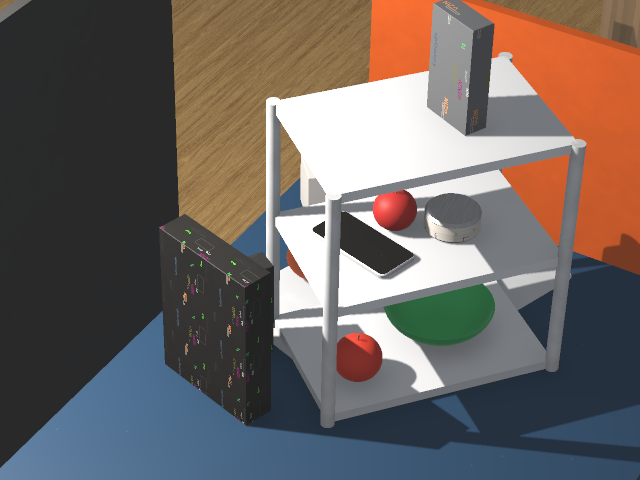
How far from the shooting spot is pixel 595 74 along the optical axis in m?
3.206

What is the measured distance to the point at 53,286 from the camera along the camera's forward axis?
10.928 feet

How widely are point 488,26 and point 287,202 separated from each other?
0.757 metres

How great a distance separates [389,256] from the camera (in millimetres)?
2789

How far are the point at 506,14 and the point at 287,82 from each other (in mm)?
1904

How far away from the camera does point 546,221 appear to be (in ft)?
11.264

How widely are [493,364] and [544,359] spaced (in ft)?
0.263

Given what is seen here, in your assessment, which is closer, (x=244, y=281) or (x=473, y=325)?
(x=244, y=281)

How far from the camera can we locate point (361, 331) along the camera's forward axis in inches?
117.26

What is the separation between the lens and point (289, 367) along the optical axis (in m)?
2.934

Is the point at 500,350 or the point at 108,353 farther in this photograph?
the point at 108,353

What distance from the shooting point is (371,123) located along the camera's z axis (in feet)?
8.910

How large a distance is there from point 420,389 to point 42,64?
31.69 inches

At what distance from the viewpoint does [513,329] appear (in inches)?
117.66

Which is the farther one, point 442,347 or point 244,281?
point 442,347

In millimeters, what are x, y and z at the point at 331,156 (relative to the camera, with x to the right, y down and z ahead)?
(16, -115, 2651)

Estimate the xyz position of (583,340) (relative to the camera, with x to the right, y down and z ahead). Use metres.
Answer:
(0.412, 0.157, 2.996)
